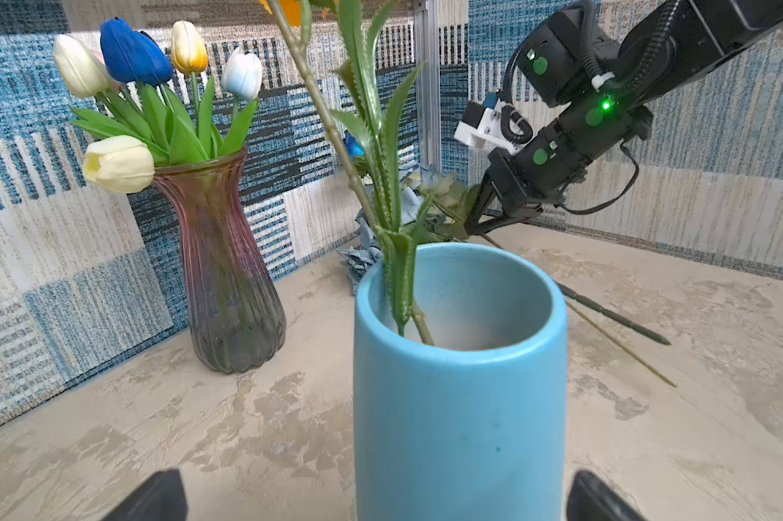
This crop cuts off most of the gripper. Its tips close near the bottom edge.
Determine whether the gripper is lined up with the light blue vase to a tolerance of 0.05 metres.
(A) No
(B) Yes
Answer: B
